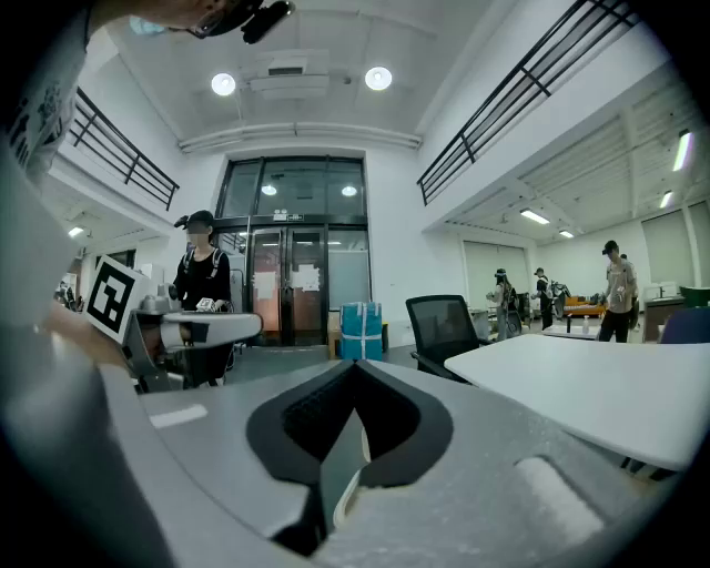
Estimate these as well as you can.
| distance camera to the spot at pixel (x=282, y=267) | 3.2m |
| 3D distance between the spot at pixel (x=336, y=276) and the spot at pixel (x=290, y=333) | 1.5m |
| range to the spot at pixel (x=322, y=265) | 3.3m |
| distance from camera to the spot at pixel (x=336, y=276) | 3.4m |
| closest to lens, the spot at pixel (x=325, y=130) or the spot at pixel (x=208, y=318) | the spot at pixel (x=208, y=318) |
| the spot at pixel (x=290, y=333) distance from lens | 3.1m |
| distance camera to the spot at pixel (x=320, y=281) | 3.3m |
